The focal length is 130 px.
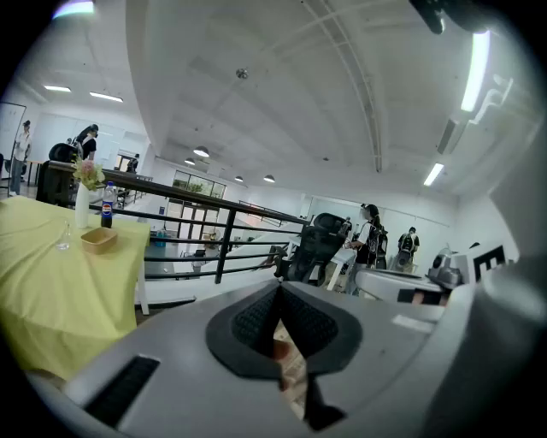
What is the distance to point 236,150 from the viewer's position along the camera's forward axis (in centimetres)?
542.8

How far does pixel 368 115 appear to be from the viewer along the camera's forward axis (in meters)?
1.851

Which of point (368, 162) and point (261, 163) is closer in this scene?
point (368, 162)

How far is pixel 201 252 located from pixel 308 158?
600.9 cm

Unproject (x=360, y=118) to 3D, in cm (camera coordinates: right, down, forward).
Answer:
(200.5, -235.6, 227.6)

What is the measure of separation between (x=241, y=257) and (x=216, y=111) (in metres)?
4.260

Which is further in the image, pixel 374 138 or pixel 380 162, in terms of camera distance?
pixel 380 162

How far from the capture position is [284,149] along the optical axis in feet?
15.479

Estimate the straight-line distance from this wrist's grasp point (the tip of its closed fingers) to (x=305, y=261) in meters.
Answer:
1.235

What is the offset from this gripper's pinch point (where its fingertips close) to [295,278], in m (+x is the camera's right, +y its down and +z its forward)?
(0.189, 0.552, 1.097)

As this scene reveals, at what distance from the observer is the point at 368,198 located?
13.020ft

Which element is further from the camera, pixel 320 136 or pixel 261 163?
pixel 261 163

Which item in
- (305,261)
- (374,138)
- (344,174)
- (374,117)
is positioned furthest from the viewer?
(344,174)

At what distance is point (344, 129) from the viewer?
2873mm

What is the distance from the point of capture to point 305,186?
17.945 ft

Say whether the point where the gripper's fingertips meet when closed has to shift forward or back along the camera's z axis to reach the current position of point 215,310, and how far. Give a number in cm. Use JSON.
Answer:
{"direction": "back", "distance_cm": 5.0}

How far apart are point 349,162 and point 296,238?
4285 mm

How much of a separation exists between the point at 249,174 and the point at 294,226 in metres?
4.605

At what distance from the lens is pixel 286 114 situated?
291.7 cm

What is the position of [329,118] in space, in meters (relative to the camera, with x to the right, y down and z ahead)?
(1.370, -2.528, 2.663)

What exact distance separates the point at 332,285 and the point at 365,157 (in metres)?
4.453

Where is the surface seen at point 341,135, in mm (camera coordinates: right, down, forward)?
(1913, -2392, 3140)

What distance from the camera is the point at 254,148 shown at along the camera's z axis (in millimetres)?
5019

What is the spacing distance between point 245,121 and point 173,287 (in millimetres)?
4460

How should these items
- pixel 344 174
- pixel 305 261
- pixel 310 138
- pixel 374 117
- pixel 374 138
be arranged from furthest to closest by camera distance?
1. pixel 344 174
2. pixel 310 138
3. pixel 374 138
4. pixel 374 117
5. pixel 305 261

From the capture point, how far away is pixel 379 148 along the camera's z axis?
2664mm

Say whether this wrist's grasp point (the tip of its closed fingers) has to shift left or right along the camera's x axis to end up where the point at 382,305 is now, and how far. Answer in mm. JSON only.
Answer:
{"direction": "right", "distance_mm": 53}
